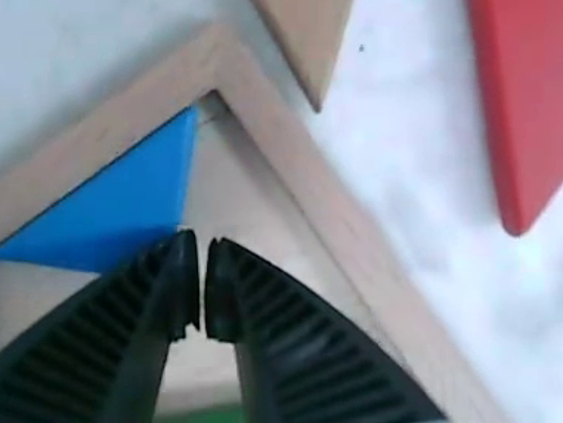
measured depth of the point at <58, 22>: 117 mm
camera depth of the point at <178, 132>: 121 mm
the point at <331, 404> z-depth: 87 mm
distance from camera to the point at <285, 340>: 97 mm
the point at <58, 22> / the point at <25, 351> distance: 59 mm
